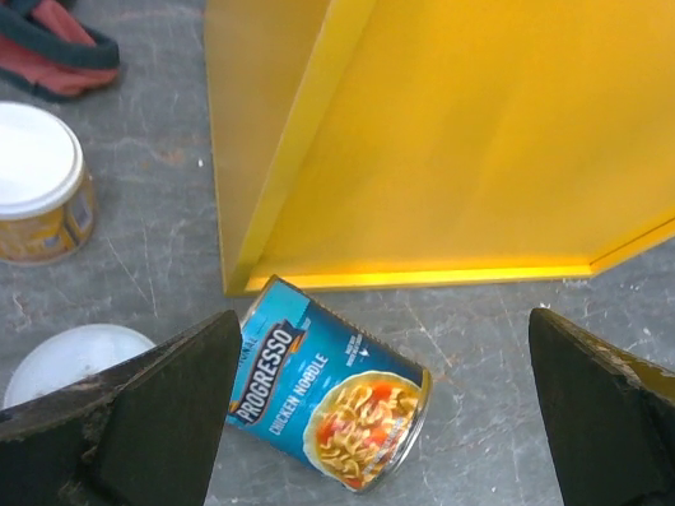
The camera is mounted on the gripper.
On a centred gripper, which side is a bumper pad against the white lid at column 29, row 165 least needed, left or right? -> right
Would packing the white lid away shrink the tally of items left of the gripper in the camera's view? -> yes
